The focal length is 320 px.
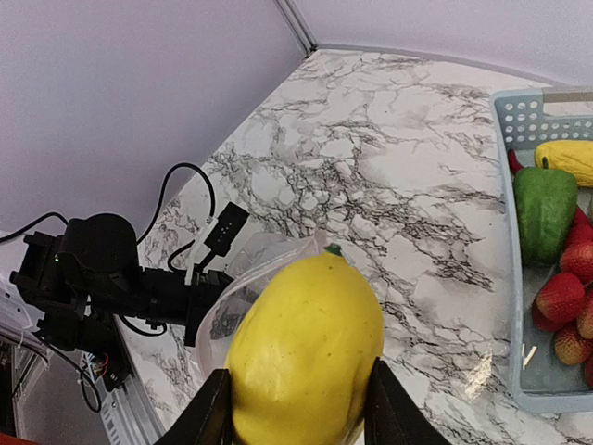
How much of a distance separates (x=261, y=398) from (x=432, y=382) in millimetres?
237

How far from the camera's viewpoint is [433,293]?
0.288 m

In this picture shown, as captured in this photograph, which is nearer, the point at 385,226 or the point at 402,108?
the point at 385,226

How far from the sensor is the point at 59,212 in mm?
531

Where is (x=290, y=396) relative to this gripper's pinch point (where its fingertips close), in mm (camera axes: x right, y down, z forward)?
(-2, -6, -20)

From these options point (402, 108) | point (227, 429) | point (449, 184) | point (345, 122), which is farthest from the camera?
point (345, 122)

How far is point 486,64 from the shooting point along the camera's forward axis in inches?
15.88

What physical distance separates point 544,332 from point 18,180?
2.624 ft

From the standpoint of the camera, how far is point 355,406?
8.1 cm

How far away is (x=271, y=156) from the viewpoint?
52.9cm

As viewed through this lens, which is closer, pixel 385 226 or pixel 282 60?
pixel 385 226

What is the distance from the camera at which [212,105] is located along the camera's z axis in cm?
66.5

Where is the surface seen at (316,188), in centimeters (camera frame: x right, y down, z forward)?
(3.7, -4.3, 43.9)

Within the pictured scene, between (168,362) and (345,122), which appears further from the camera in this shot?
(345,122)

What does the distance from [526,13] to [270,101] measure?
506mm

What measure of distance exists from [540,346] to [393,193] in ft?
0.788

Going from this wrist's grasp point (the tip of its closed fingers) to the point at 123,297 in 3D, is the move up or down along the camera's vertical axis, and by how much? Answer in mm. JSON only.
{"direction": "down", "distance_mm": 22}

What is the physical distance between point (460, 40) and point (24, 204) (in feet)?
2.800

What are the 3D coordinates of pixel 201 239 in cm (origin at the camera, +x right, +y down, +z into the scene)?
(-8.8, 1.9, 30.9)

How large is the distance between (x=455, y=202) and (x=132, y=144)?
58.4cm

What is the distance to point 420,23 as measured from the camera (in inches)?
18.06

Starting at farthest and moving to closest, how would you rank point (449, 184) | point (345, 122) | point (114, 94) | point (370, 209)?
point (114, 94)
point (345, 122)
point (370, 209)
point (449, 184)

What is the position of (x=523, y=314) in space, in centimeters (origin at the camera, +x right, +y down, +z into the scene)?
(21.0, 8.5, 22.4)

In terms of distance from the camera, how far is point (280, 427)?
0.072 m

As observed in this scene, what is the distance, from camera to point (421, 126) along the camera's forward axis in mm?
405

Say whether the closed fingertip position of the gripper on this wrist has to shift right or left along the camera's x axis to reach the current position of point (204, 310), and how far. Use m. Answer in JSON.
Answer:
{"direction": "left", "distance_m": 0.084}

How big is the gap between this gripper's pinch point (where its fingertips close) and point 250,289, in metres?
0.227
